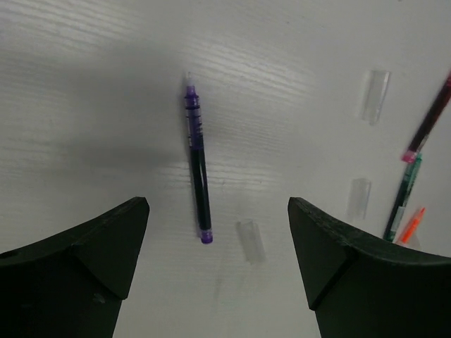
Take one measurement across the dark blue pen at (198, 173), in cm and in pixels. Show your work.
Real size ≈ 12.2 cm
Edges: (188, 73), (205, 243)
Size in the image = √((205 − 188)² + (243 − 73)²) = 171 px
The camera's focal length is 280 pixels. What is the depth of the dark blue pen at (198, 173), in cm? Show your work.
Distance from the camera = focal length × real size / size in the image = 280 × 12.2 / 171 = 20.0 cm
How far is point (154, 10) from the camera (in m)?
0.147
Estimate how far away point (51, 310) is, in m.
0.071
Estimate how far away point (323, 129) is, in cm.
21.8
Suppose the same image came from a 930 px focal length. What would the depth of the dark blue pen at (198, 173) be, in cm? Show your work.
Distance from the camera = focal length × real size / size in the image = 930 × 12.2 / 171 = 66.4 cm
